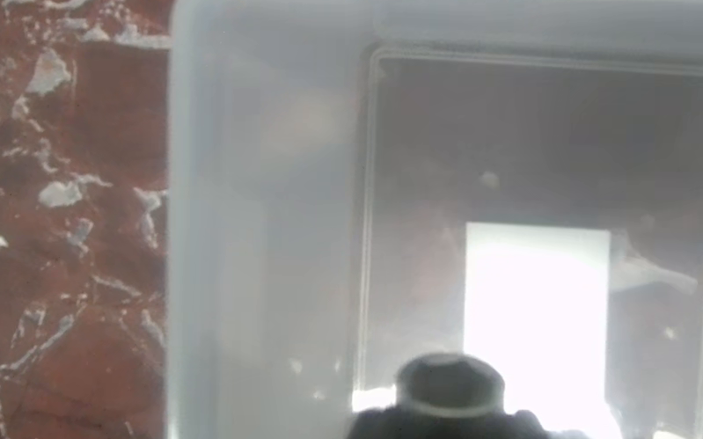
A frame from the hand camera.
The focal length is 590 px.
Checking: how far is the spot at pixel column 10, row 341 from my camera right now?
Roughly 20.1 cm.

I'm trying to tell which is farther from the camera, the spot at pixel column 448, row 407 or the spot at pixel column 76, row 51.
The spot at pixel column 76, row 51.

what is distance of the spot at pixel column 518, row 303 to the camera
Roughly 15.2 cm.

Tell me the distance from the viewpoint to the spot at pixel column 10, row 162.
Roughly 18.7 cm.

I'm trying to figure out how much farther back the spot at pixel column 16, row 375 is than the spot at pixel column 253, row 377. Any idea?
Roughly 8.7 cm.

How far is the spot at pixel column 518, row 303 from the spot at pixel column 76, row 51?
Roughly 13.6 cm.

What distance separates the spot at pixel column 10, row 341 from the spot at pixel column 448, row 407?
Roughly 15.6 cm.

